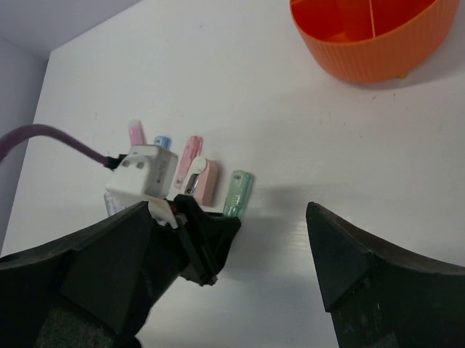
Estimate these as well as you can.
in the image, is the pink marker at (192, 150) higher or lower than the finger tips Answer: Higher
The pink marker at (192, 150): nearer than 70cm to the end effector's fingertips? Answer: Yes
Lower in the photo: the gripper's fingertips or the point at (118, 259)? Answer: The point at (118, 259)
